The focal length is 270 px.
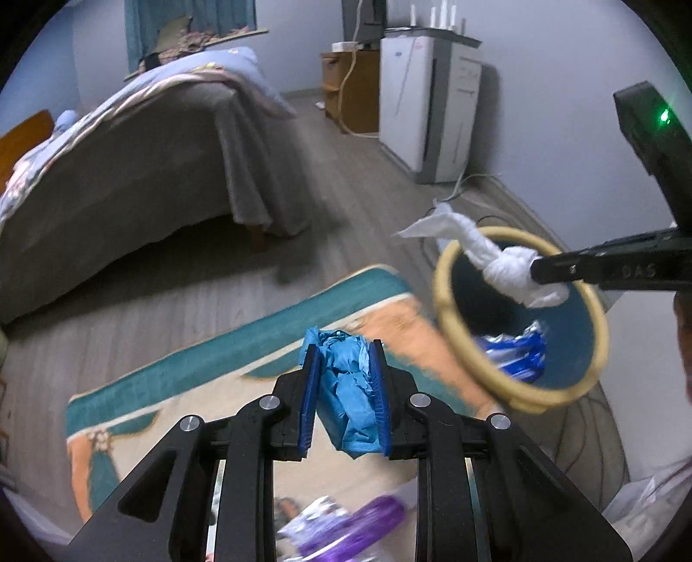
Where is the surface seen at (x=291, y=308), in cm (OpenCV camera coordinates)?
(-6.0, 2.5, 28.8)

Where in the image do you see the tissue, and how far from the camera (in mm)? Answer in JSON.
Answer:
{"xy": [497, 259], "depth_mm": 175}

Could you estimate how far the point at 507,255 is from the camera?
0.570ft

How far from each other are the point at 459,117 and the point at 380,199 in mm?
440

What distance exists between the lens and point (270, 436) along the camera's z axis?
0.066 meters

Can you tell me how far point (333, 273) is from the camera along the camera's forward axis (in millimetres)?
655

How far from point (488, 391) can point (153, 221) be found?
742mm

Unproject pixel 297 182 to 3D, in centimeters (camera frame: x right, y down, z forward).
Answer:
(-18.8, -40.0, 96.5)

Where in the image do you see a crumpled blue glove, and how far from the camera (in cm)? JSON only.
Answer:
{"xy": [346, 389], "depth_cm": 10.7}

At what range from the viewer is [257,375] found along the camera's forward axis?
0.243m

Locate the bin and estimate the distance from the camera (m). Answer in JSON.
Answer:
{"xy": [445, 311], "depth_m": 0.255}

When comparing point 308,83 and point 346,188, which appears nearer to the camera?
point 346,188

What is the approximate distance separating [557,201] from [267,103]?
858 mm

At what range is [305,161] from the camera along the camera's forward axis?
1096 mm

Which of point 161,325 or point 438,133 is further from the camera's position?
point 438,133

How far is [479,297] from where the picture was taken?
41.2 centimetres

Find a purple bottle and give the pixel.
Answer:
[363,527]

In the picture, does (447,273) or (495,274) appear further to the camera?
(447,273)

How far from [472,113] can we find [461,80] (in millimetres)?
143

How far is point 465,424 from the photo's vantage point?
0.236 feet

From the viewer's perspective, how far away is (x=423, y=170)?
0.907 meters
